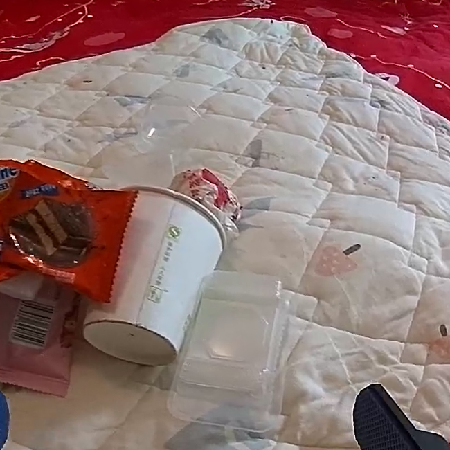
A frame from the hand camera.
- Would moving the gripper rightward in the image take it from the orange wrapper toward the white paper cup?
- yes
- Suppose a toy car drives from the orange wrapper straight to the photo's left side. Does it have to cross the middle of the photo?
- no
